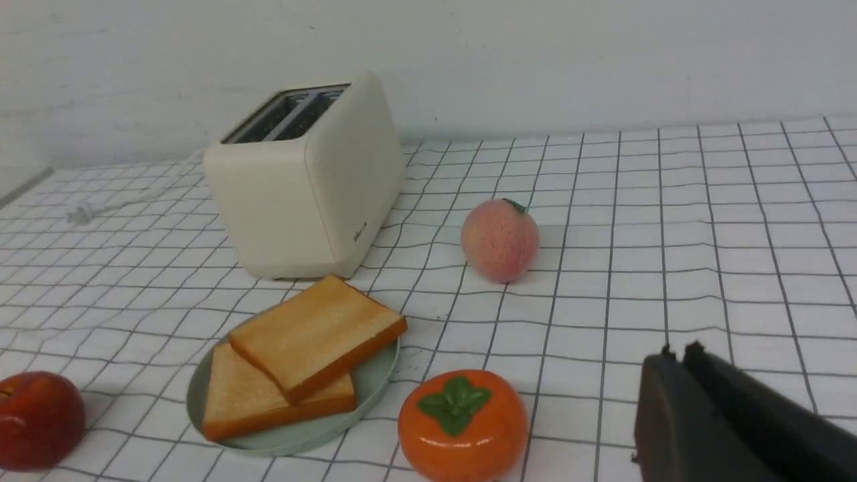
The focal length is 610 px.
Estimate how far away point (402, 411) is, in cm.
41.2
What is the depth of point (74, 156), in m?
1.14
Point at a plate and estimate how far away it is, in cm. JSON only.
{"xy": [290, 439], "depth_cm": 47.6}
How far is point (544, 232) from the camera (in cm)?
65.1
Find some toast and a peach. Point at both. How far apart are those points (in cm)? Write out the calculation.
Toast: at (323, 332), depth: about 52.1 cm
Peach: at (498, 229), depth: about 54.7 cm
Offset across the image: about 17.7 cm
Depth offset = 54.7 - 52.1 = 2.6 cm
Straight-line distance = sqrt(offset across the image^2 + depth offset^2) = sqrt(17.7^2 + 2.6^2) = 17.9 cm
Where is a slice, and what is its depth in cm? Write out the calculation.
Location: (248, 409)
Opposite edges: (208, 390), (345, 412)
Span in the image = sqrt((345 - 208)^2 + (412 - 390)^2) = 139 px
Physical span: about 11.7 cm
Distance = focal length * physical span / span in the image = 610 * 11.7 / 139 = 51.3 cm
